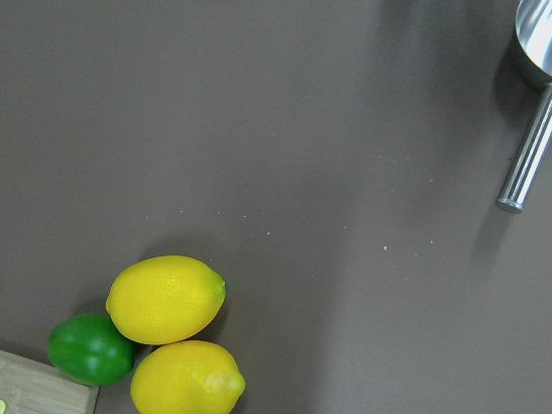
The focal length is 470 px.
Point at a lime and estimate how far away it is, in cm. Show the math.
Position in the image: (91, 348)
Edges: (63, 322), (117, 381)
Size in the image = √((117 - 63)² + (381 - 322)²) = 80 px
True size ≈ 6.2 cm
Depth = focal length · true size / size in the image = 470 · 6.2 / 80 = 36.4 cm
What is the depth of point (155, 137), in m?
0.40
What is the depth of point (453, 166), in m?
0.37
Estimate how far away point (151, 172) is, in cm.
40.1
